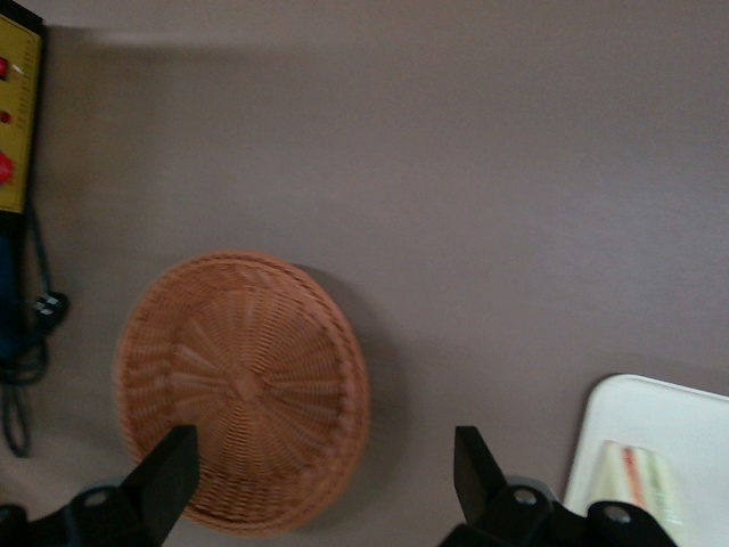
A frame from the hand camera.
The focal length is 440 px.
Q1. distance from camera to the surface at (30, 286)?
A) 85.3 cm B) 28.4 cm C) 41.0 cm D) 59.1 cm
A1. D) 59.1 cm

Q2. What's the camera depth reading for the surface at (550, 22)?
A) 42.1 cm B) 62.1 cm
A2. A) 42.1 cm

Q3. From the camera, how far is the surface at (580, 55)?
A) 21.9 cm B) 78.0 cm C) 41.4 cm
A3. C) 41.4 cm

